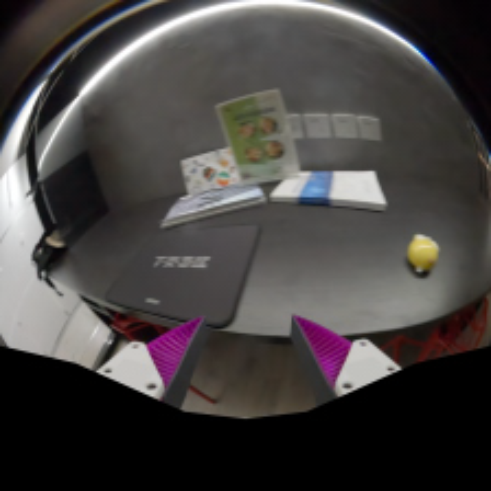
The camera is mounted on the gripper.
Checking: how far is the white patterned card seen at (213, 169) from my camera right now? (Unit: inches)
26.9

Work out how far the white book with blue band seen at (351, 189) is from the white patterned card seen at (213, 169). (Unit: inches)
19.3

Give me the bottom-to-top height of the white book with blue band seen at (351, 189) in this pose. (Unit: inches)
1.3

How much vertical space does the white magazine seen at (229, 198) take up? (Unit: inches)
0.9

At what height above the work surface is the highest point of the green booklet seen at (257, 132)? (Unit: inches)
12.0

